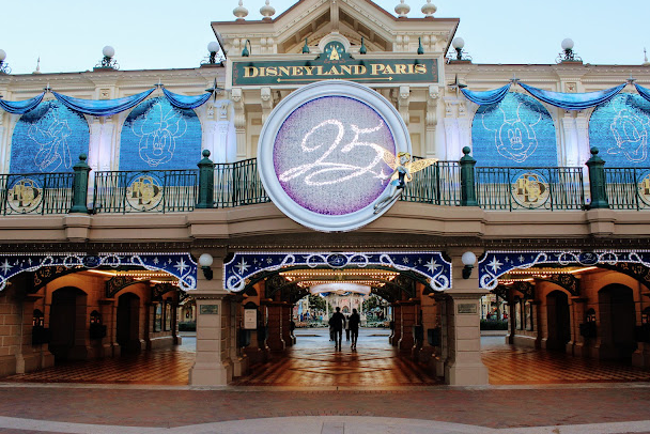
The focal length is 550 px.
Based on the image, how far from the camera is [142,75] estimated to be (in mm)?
17087

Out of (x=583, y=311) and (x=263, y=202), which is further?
(x=583, y=311)

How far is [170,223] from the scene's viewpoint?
1412 cm

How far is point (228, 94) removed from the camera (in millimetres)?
16717

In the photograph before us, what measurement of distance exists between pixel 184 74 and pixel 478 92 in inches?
350

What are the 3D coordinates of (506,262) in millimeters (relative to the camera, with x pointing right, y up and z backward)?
(4675, -1172, -14305)

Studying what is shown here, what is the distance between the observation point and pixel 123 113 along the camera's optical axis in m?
16.9

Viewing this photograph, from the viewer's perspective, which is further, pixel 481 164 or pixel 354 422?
pixel 481 164

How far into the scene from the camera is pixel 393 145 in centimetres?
1267

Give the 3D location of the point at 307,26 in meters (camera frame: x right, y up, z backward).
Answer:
(-0.55, 5.91, -17.16)

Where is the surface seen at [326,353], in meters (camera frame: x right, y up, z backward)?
(0.07, -5.79, -23.53)

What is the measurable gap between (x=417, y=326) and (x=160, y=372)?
8.93 m

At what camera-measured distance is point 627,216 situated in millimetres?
13577

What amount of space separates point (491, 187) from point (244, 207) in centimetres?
703

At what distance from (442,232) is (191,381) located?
23.7 feet

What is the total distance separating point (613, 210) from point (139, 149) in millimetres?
13174

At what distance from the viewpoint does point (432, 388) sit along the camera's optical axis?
43.8ft

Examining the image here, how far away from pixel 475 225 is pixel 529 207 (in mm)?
2059

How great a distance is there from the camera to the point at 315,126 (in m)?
12.9

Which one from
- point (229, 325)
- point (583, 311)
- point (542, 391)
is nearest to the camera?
point (542, 391)

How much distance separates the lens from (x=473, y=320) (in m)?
13.9

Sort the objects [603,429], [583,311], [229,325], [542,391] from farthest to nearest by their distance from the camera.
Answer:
[583,311] > [229,325] > [542,391] > [603,429]

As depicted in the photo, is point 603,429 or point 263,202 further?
point 263,202
